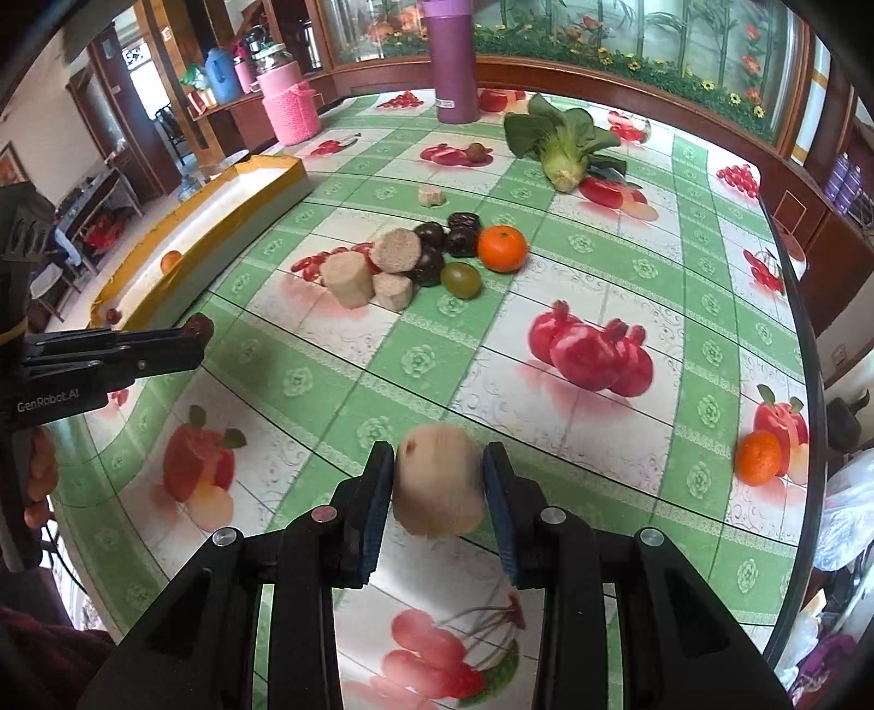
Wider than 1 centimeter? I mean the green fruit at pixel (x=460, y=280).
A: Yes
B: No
A
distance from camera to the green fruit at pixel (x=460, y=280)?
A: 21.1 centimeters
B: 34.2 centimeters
A
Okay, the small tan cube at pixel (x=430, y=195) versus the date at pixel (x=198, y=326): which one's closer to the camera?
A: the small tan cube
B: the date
B
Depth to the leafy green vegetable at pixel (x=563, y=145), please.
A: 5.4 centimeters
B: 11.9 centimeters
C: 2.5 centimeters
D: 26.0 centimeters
D
